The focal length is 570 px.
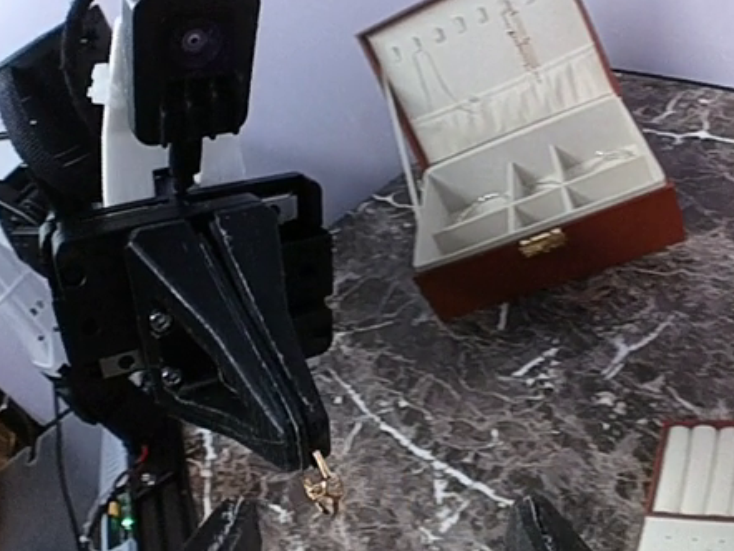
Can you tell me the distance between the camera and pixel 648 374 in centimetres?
35.6

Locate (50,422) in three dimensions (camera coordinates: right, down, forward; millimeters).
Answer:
(-491, 235, 777)

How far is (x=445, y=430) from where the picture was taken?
0.419 m

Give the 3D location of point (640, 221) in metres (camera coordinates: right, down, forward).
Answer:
(0.217, -0.041, 0.415)

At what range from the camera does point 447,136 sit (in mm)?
600

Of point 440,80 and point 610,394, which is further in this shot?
point 440,80

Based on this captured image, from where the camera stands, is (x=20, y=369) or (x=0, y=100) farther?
(x=20, y=369)

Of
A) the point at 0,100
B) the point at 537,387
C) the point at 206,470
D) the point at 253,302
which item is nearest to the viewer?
the point at 253,302

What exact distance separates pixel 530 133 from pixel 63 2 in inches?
22.98

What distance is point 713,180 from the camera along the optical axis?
445 millimetres

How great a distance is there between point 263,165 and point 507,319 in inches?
17.09

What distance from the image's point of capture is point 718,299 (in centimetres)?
36.1

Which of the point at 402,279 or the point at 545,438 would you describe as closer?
the point at 545,438

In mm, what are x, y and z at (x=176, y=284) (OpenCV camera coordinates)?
(-48, 3, 140)

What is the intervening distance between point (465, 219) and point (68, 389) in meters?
0.447

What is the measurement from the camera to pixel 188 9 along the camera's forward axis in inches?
5.14

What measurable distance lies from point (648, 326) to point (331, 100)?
54.1cm

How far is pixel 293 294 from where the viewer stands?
203 mm

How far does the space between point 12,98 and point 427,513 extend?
13.72 inches

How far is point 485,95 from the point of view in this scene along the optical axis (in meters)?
0.571

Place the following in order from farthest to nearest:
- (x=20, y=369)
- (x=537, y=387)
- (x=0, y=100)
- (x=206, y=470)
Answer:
1. (x=20, y=369)
2. (x=206, y=470)
3. (x=537, y=387)
4. (x=0, y=100)

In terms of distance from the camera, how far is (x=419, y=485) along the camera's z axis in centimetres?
39.4

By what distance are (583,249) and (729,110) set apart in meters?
0.263
